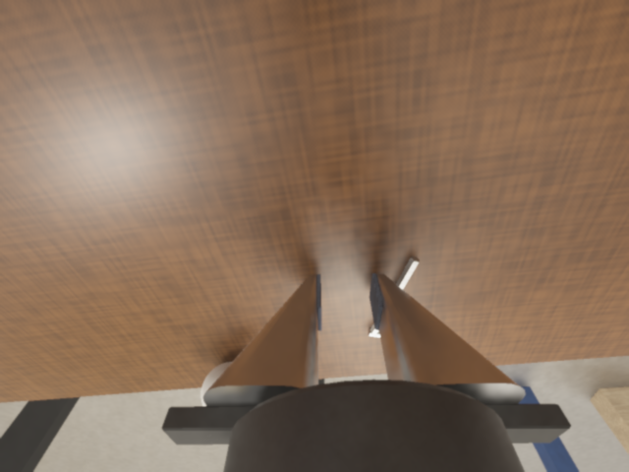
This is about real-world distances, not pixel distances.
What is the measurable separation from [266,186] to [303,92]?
31 millimetres

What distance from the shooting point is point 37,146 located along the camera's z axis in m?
0.090

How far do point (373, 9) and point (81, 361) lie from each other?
0.213 metres

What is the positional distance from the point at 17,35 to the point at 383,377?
2.244 meters

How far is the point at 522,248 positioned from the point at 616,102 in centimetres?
5.3

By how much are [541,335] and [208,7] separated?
7.52 inches

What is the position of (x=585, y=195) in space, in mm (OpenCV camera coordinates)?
(92, -14, 99)

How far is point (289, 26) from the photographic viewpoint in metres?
0.072

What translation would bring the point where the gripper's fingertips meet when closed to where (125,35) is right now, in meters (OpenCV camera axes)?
(-0.061, -0.071, -0.049)

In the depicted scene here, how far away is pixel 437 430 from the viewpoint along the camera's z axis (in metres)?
0.051

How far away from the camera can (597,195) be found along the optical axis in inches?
3.89

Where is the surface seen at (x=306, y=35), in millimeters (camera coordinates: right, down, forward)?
(-2, -50, 73)

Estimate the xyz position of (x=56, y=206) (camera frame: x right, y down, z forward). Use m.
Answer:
(-0.091, -0.011, 0.103)

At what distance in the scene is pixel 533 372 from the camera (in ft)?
6.380

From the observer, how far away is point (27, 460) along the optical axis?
1257mm

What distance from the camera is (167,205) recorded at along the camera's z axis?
0.102 metres

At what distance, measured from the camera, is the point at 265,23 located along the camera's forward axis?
0.071m

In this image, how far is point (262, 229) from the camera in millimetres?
108

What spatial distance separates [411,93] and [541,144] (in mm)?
45

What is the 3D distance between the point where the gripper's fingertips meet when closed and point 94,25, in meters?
0.112
